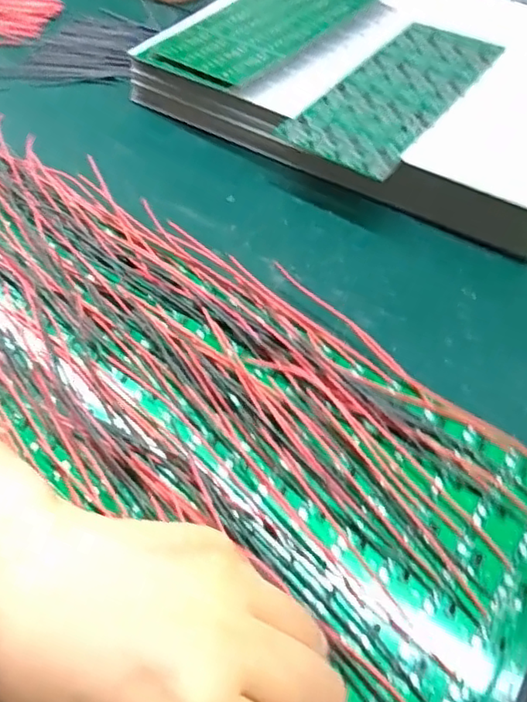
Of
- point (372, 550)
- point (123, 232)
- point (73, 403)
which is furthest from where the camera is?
point (123, 232)

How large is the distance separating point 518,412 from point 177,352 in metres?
0.174

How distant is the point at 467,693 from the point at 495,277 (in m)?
0.218

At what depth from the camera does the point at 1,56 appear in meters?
0.524

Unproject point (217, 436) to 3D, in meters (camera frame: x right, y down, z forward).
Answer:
(-0.023, 0.040, 0.308)

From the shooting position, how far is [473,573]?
27.1 centimetres

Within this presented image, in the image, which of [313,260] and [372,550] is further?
[313,260]

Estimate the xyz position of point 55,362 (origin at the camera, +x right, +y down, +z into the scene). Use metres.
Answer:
(-0.112, 0.005, 0.333)

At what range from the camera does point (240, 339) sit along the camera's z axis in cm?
33.4

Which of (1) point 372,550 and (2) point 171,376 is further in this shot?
(2) point 171,376

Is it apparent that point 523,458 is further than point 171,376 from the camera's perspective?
No

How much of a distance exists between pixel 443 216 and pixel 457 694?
253 millimetres

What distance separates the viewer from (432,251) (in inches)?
15.08

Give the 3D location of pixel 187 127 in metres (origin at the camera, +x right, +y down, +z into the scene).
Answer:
(-0.058, -0.172, 0.459)

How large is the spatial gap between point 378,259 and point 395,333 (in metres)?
0.055

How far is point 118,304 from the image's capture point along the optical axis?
13.81 inches

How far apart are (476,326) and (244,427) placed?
14.2cm

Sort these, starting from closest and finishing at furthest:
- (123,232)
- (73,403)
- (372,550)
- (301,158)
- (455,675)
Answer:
(455,675)
(372,550)
(73,403)
(123,232)
(301,158)

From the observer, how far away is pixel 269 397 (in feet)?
1.033

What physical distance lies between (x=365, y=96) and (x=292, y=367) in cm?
21.3

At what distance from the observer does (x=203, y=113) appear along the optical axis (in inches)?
17.60

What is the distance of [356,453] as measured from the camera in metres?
0.299

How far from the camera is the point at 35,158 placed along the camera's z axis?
16.20 inches
